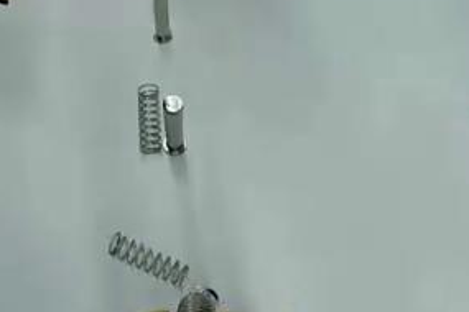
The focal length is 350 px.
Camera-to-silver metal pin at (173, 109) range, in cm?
19.5

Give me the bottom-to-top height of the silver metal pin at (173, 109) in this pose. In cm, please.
5.8

